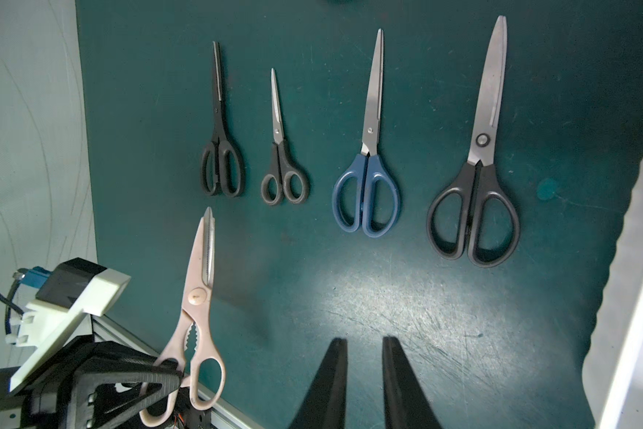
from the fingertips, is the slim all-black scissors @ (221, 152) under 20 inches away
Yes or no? yes
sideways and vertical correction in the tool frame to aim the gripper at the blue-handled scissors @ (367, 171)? The gripper should go 1.1 centimeters right and 2.2 centimeters up.
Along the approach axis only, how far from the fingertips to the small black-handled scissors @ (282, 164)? 20.1 centimeters along the approach axis.
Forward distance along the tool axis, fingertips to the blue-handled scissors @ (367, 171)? Around 15.6 centimeters forward.
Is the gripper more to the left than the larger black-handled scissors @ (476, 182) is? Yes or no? yes
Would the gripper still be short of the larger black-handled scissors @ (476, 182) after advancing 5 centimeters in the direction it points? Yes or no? yes
